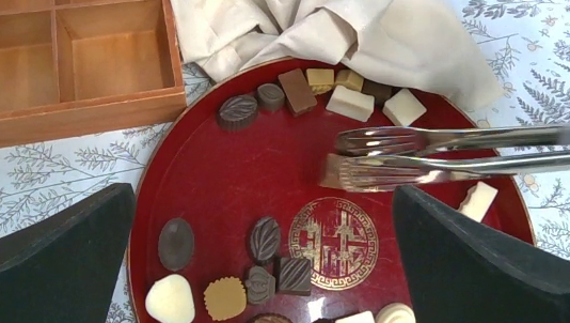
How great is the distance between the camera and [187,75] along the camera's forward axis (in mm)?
384

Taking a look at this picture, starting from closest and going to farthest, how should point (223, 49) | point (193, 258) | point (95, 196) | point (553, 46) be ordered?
point (95, 196), point (193, 258), point (223, 49), point (553, 46)

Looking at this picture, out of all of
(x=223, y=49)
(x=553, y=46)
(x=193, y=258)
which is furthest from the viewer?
(x=553, y=46)

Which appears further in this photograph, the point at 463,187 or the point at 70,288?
the point at 463,187

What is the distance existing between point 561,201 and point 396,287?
0.562 feet

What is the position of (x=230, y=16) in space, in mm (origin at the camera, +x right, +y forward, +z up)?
(-46, 378, 122)

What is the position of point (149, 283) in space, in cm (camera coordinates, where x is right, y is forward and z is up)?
(-9.4, 32.0, -8.4)

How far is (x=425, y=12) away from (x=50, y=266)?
378mm

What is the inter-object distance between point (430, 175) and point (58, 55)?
282mm

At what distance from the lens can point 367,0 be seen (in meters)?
0.342

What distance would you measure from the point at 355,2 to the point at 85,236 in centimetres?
28.5

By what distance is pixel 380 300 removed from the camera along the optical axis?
34.7 centimetres

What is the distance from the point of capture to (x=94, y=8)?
0.345 metres

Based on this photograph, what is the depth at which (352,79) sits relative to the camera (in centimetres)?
37.9

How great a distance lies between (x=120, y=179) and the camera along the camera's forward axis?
1.153 feet

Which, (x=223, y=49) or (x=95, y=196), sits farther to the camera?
(x=223, y=49)

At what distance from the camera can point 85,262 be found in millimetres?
111

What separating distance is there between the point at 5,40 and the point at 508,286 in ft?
1.306

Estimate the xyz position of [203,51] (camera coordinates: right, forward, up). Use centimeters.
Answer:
(-6.6, 36.4, 8.8)

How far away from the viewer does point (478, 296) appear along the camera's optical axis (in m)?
0.093

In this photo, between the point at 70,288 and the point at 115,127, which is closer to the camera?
the point at 70,288

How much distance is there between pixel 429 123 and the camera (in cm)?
39.6

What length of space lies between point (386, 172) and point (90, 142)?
227 mm
